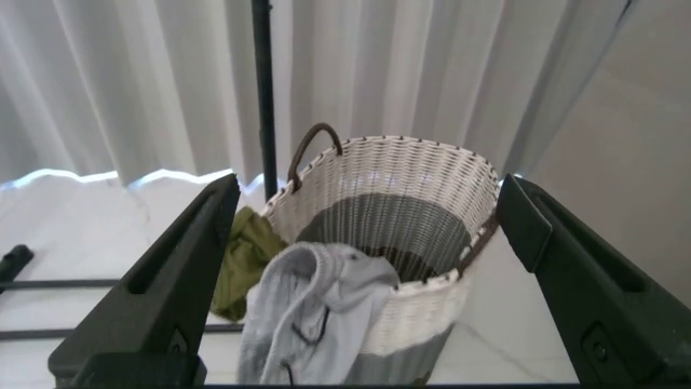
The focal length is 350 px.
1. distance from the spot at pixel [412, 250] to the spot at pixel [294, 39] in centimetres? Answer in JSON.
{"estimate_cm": 68.8}
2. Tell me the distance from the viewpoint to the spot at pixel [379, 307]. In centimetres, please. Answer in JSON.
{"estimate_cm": 41.0}
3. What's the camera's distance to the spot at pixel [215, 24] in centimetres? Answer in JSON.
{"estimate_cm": 99.8}
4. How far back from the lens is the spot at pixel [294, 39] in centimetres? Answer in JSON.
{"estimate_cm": 101.6}
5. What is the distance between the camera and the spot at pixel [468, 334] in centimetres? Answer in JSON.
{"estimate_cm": 85.5}
